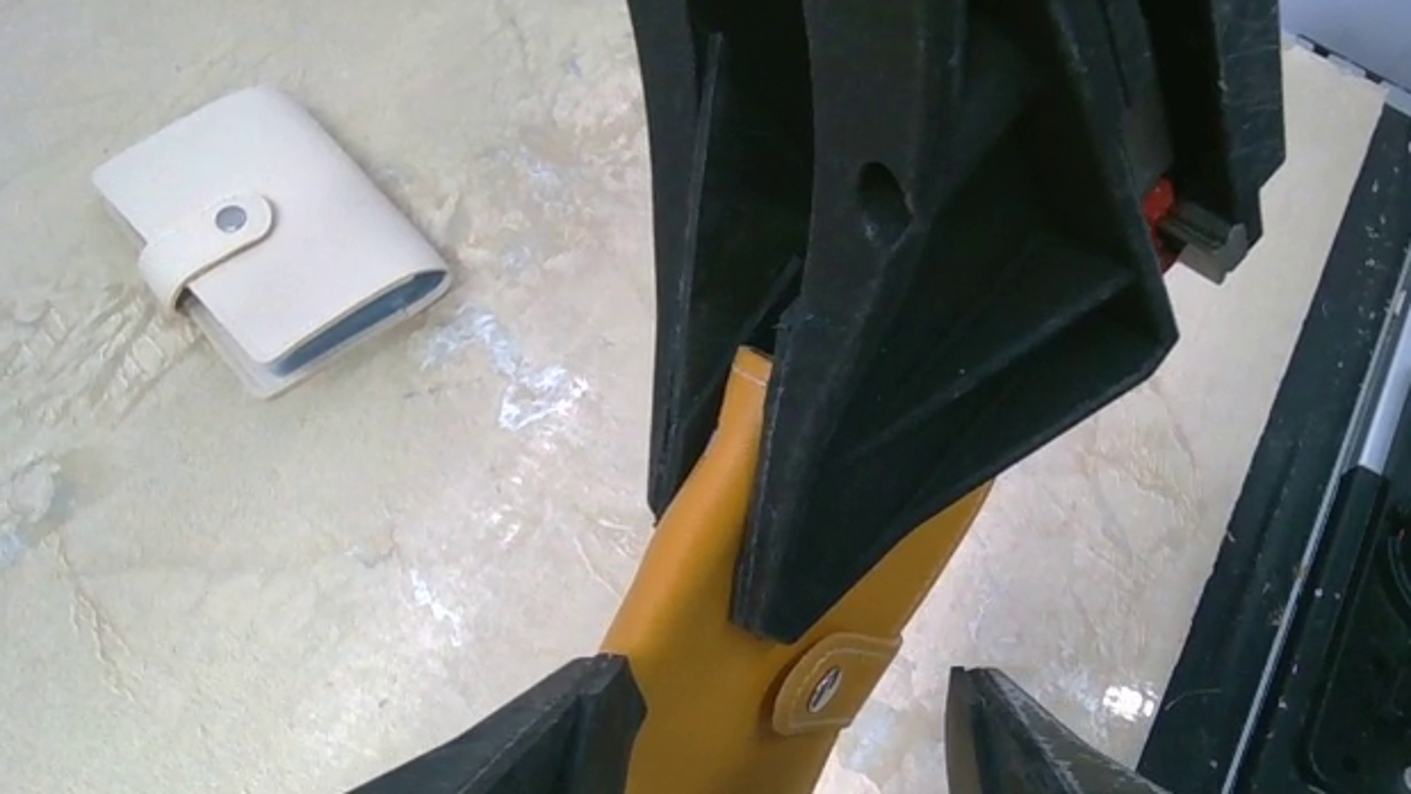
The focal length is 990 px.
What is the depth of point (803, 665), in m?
0.176
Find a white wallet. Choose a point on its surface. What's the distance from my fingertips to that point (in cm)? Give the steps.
Where the fingertips would meet: pixel (786, 683), depth ≈ 14.8 cm
White wallet: pixel (288, 254), depth ≈ 33.3 cm
Forward = object depth − fingertip depth = 33.3 − 14.8 = 18.5 cm
Right of the fingertips ≈ -17.9 cm
Down from the fingertips ≈ -11.5 cm
Straight-line distance = √(forward² + right² + down²) = √(18.5² + (-17.9)² + (-11.5)²) = 28.2 cm
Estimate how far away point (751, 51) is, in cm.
12.5
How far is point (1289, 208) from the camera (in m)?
0.439
